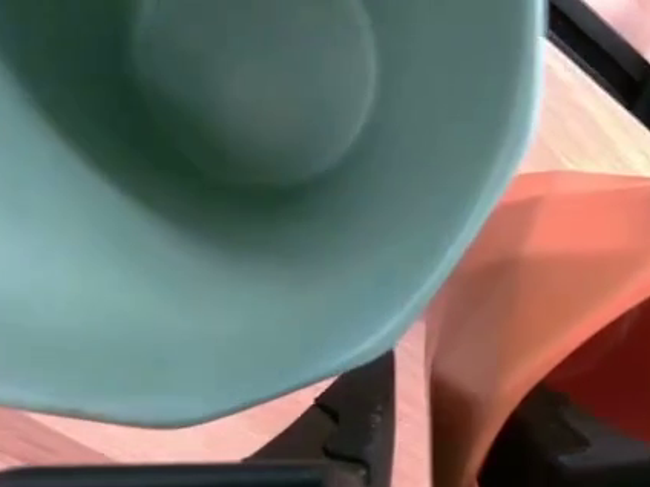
1. Robot self-check: advance 0.07m in gripper direction; still short of the teal mug at pixel (190, 183)? Format: JSON
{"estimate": false}
2. Side of the teal mug at pixel (190, 183) with respect to the end effector: left or right? Format: JSON
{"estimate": "left"}
3. In the wrist-mounted camera's picture, how far above or below the tool's aim does the teal mug at pixel (190, 183) appear? [m] Format: JSON Count up as positive.
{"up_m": 0.034}
